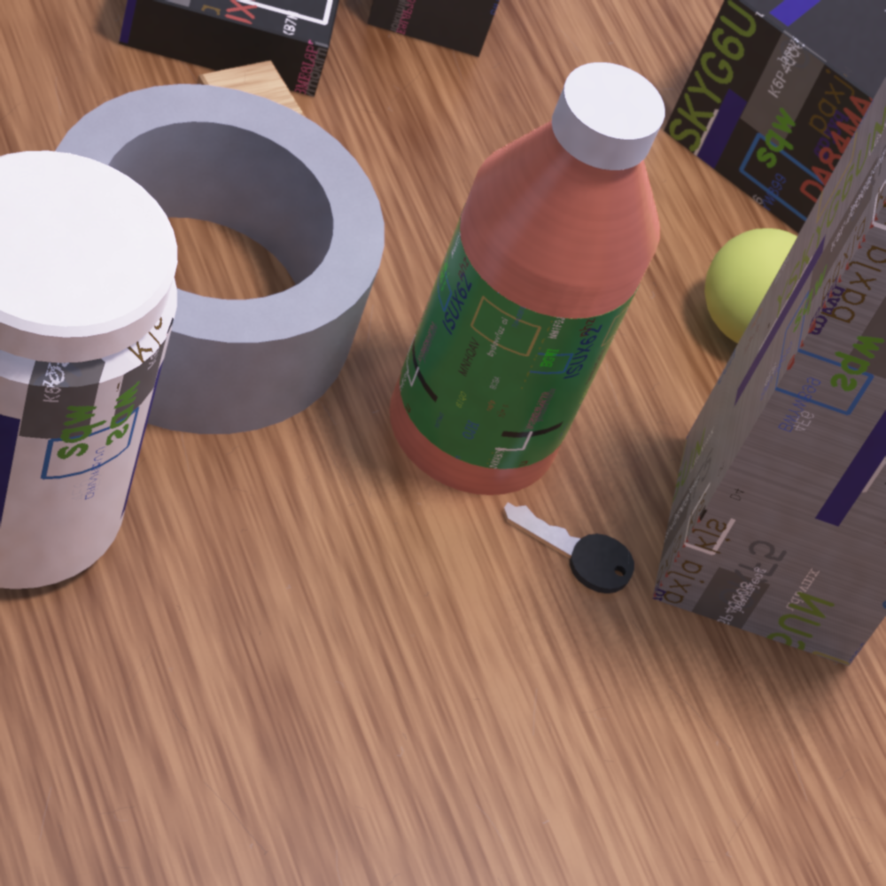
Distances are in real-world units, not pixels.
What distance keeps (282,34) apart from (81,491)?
0.786 feet

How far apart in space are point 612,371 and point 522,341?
0.115 m

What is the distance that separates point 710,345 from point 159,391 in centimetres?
21.0

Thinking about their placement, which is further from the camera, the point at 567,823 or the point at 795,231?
the point at 795,231

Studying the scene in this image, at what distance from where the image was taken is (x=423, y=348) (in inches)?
29.95

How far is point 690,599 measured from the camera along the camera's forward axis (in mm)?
774

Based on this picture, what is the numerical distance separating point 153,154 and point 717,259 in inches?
7.90

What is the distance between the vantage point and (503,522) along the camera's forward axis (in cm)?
78.2

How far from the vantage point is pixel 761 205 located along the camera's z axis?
0.901 m

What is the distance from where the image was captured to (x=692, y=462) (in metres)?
0.791

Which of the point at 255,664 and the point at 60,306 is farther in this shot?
the point at 255,664

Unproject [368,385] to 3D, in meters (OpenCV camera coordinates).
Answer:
(-0.025, -0.019, 0.802)

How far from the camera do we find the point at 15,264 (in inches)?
24.90

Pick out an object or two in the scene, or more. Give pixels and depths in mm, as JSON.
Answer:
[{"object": "bottle", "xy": [532, 289], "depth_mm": 707}]

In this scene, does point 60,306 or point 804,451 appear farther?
point 804,451

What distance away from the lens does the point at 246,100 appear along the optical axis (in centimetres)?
80.0

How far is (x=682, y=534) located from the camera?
0.762 meters

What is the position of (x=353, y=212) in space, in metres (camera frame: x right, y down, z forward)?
(-0.029, -0.075, 0.781)
